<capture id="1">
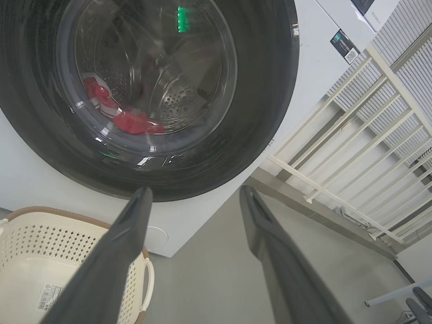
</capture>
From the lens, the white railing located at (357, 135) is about 1.5 meters away.
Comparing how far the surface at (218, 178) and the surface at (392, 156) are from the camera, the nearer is the surface at (218, 178).
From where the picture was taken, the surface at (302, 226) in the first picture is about 1.5 meters away.
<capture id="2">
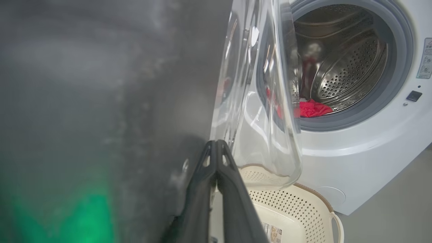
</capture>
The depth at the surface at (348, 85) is 0.6 meters.
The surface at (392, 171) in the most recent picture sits 0.4 meters from the camera.
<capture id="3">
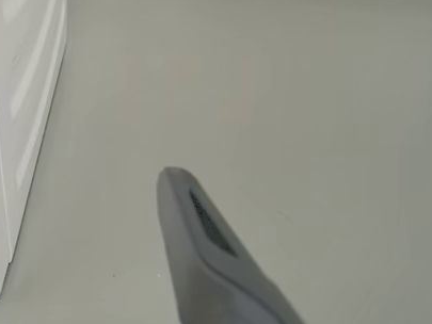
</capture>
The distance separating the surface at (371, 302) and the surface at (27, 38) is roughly 0.4 meters.
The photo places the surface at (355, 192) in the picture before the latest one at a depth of 0.5 meters.
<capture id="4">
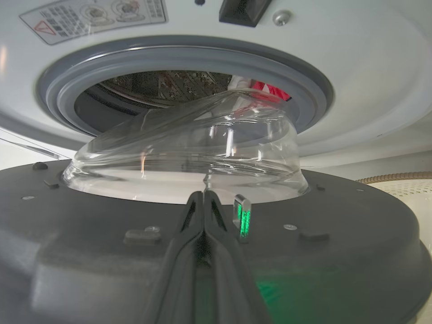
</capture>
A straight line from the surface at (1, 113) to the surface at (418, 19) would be 0.4 meters long.
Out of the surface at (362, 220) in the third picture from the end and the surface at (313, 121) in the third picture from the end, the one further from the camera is the surface at (362, 220) in the third picture from the end.
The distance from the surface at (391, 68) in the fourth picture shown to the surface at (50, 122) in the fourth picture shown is 0.3 meters.
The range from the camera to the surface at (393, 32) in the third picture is 0.9 meters.
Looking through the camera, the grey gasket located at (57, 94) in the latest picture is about 0.2 meters away.
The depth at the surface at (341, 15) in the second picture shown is 0.5 meters.
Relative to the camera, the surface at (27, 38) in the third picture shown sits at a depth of 0.4 meters.
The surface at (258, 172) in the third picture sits 0.6 meters from the camera.
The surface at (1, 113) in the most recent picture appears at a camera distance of 0.2 meters.
